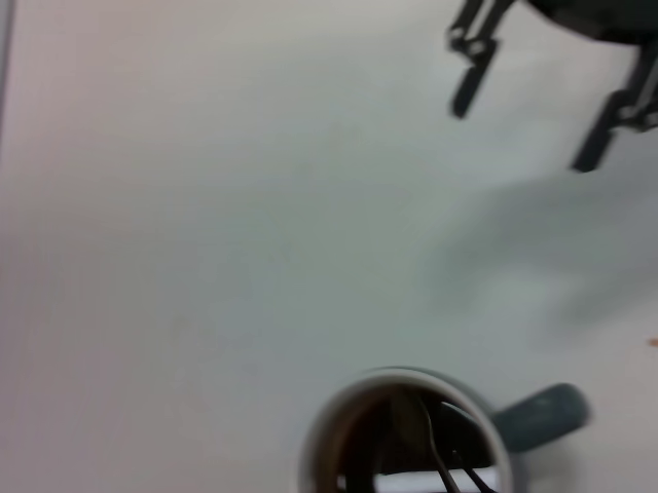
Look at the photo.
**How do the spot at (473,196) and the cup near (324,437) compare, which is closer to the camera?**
cup near (324,437)

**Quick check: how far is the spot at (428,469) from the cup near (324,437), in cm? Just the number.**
7.4

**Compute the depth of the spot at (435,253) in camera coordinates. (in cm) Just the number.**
33.6

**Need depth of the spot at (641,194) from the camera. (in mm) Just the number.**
318

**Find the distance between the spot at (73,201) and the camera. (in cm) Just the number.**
41.4

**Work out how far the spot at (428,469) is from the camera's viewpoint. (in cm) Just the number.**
30.2

